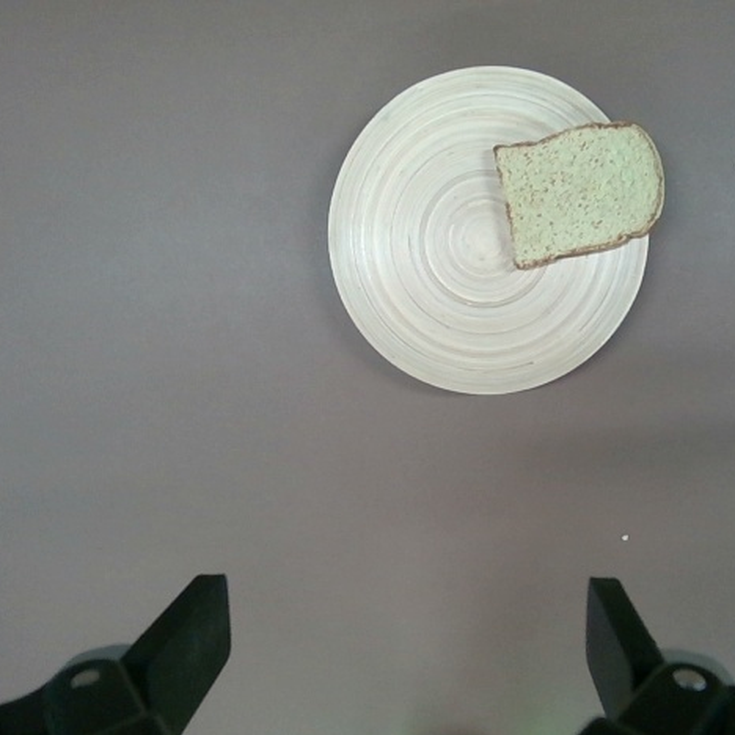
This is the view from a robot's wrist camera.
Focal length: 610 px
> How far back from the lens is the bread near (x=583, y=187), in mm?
approx. 553 mm
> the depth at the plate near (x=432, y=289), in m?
approx. 0.607 m
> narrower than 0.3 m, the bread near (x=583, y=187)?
yes
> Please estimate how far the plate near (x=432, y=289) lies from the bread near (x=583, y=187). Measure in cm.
approx. 17.1 cm
